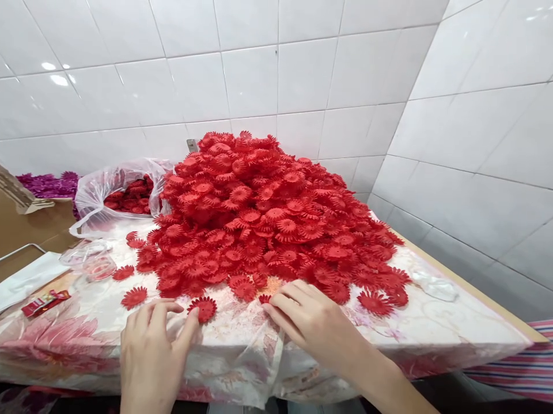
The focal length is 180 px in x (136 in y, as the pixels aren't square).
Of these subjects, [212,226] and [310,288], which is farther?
[212,226]

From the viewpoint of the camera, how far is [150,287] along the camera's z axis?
278mm

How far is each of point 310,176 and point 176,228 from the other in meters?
0.38

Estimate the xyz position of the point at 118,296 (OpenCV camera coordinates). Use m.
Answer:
(-0.261, 0.200, 0.256)

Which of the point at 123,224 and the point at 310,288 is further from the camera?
the point at 123,224

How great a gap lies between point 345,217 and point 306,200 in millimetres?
88

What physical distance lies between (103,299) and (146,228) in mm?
253

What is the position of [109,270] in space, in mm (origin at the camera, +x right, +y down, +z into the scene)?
(-329, 167, 303)

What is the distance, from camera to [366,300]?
0.29 m

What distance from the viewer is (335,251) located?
32.9 cm

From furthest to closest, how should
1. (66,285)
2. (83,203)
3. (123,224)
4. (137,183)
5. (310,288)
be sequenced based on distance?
(137,183) > (123,224) > (83,203) > (66,285) > (310,288)

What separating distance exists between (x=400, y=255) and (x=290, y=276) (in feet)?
0.71

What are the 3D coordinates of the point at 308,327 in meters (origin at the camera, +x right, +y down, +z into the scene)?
(0.029, 0.156, 0.187)

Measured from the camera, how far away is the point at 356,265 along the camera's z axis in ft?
1.09

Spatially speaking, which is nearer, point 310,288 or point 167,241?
point 310,288

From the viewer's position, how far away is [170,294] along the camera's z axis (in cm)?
26.5

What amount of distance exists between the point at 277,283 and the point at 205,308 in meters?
0.12

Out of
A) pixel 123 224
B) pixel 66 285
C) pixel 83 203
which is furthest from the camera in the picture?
pixel 123 224

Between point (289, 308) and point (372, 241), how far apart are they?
0.26 meters

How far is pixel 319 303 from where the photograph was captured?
0.21 meters

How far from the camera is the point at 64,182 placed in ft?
1.53

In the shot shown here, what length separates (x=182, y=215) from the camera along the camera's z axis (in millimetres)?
403

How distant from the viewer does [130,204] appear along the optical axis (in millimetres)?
493
